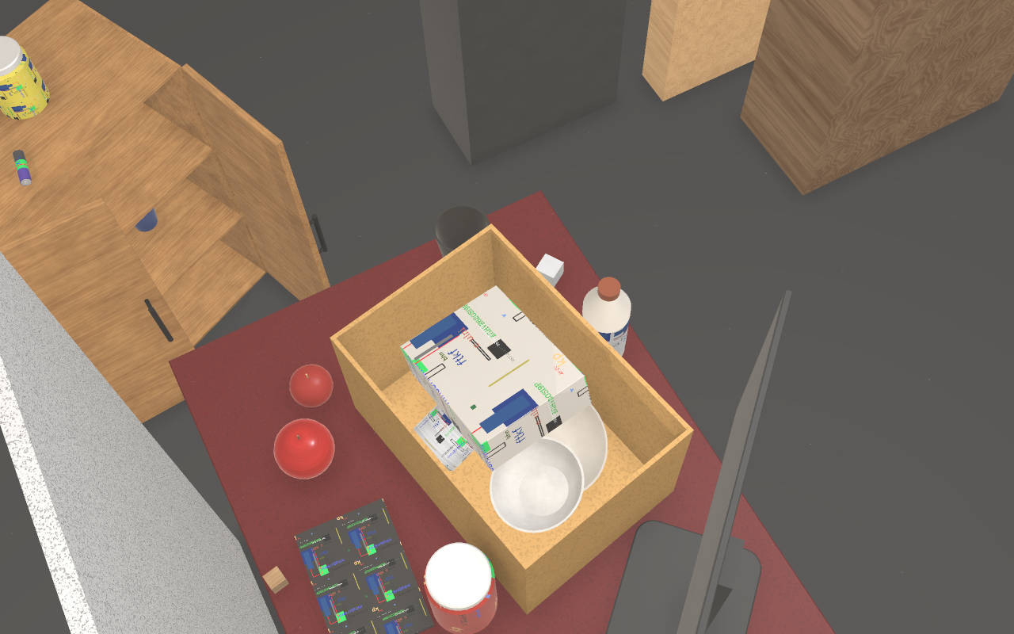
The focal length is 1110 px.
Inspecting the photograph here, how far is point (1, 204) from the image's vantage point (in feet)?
6.049

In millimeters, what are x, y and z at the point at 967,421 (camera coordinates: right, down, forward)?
(1000, 226, 2402)

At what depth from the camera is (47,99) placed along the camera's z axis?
6.343 feet

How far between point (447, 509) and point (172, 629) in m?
0.376

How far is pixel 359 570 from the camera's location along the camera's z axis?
1453 millimetres

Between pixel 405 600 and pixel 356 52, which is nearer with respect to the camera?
pixel 405 600

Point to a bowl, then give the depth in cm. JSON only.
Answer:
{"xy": [538, 486], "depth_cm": 141.3}

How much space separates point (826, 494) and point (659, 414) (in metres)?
1.120

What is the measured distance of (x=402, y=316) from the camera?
145.8cm

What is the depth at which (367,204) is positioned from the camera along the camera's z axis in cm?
270.0

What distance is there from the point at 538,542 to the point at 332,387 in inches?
14.21

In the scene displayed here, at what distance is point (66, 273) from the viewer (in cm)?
192.4

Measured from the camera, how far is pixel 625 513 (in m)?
1.390

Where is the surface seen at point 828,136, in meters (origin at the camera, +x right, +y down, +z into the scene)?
(0.720, -0.404, 2.481)

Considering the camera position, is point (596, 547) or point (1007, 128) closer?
point (596, 547)

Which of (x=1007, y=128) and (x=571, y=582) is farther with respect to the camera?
(x=1007, y=128)

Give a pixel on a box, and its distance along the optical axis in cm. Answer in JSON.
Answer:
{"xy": [496, 376], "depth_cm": 135.6}

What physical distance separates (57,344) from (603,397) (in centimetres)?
69.7

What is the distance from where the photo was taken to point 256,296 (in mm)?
2587
